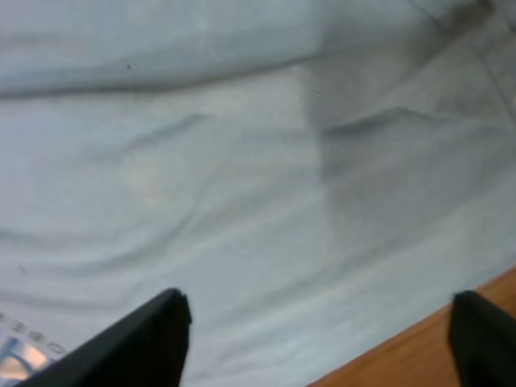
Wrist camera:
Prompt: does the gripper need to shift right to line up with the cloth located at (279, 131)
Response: no

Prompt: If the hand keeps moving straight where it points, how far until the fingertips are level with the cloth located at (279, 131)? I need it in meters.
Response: 0.104 m

